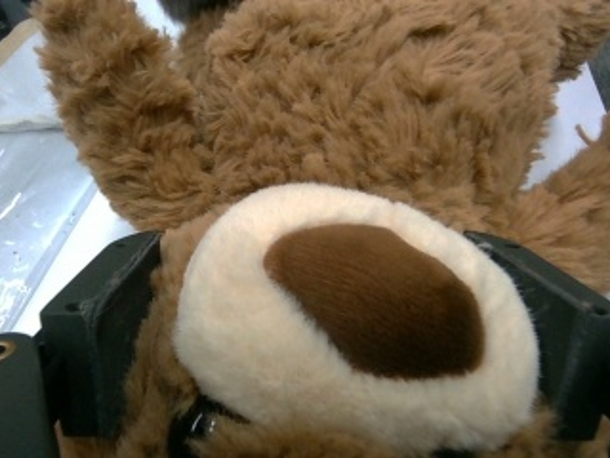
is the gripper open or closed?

it's open, with its jaws spread apart on either side of the plush toy's face.

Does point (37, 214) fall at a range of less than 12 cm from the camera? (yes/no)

No.

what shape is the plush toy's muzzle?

it's a rounded oval.

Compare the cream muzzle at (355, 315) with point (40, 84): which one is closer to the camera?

The cream muzzle at (355, 315).

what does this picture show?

a fluffy brown stuffed animal with a cream muzzle and dark brown nose lies between the black gripper jaws, with clear plastic and a white surface behind it.

